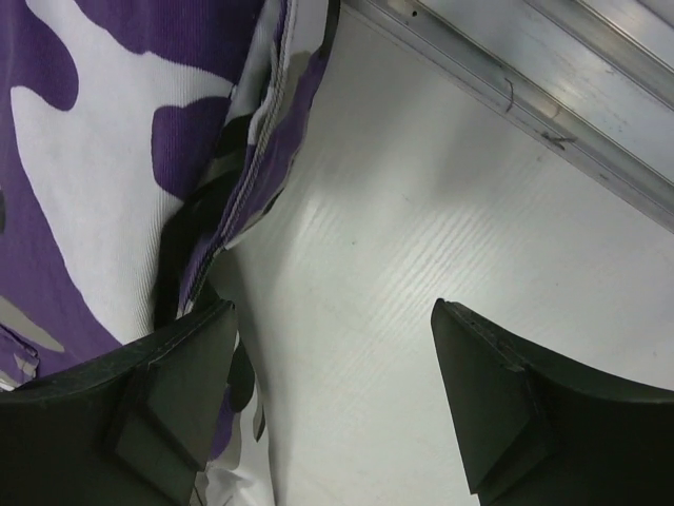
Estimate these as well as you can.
which of the surface at (x=220, y=114) and the surface at (x=650, y=343) does the camera see from farther away -> the surface at (x=650, y=343)
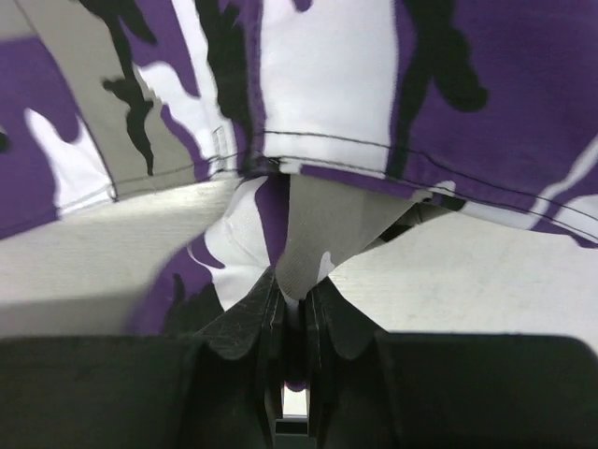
which of the surface at (x=140, y=174) and the surface at (x=51, y=367) does the camera see from farther away -> the surface at (x=140, y=174)
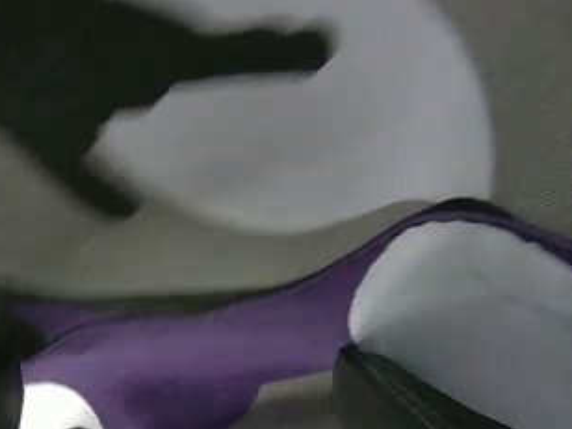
which of the surface at (x=13, y=155) and the surface at (x=309, y=322) does the camera see from farther away -> the surface at (x=309, y=322)
